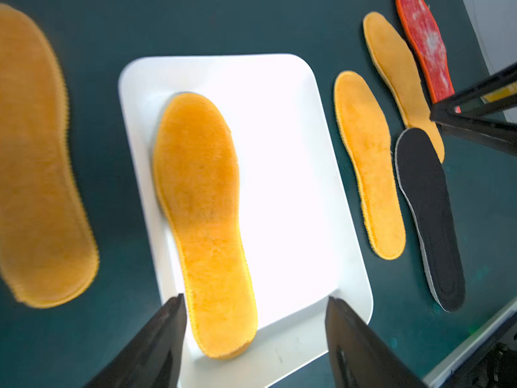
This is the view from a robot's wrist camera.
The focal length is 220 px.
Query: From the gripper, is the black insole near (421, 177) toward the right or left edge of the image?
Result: right
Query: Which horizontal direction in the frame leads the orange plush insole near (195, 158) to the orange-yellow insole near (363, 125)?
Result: right
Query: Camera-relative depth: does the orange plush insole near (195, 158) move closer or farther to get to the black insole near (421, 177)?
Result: farther
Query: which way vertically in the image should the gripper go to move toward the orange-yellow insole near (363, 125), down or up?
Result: up
